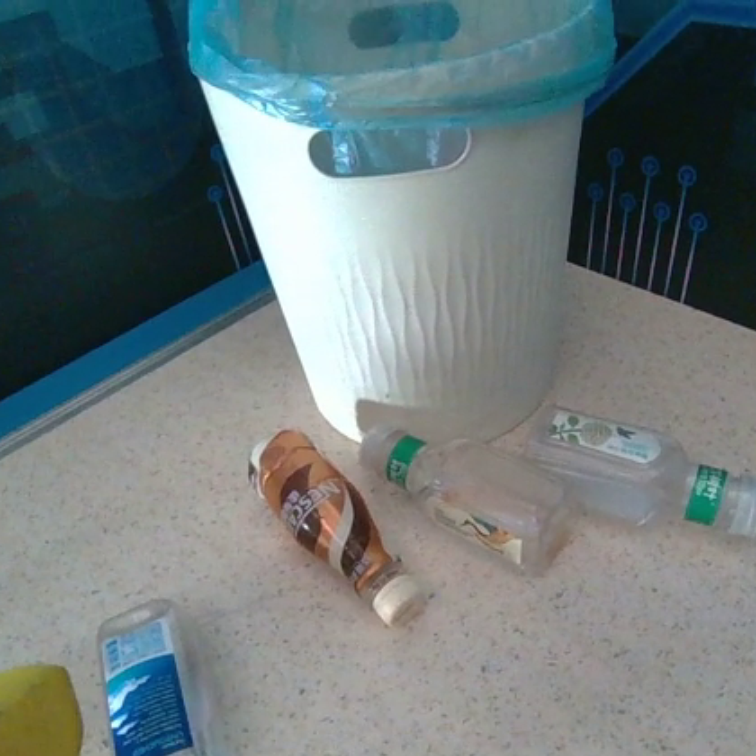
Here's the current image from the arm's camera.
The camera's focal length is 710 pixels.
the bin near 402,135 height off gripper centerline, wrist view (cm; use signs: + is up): 5.1
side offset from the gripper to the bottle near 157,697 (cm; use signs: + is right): -14.4
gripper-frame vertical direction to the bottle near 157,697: down
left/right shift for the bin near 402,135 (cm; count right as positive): -1.0
